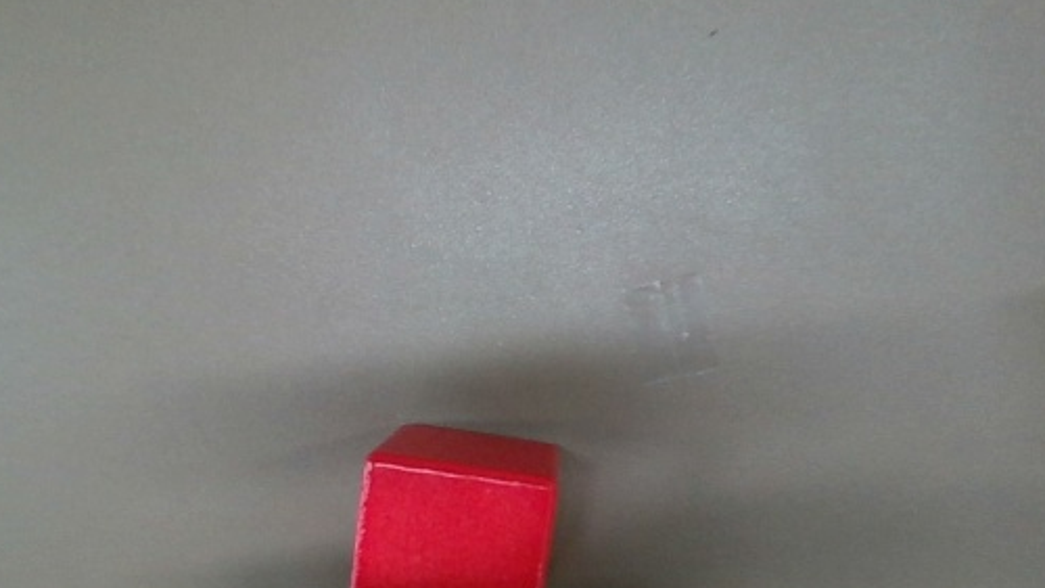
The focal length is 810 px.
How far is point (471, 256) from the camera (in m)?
0.248
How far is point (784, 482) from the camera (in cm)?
24.5
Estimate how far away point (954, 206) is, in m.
0.236
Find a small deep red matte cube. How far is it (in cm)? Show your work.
Pixel: (456, 519)
Opposite edges: (358, 525), (548, 554)
Size in pixels = sqrt((548 - 358)^2 + (554 - 525)^2) = 192 px
Real size ≈ 4.9 cm
Depth = focal length * real size / size in pixels = 810 * 4.9 / 192 = 20.7 cm
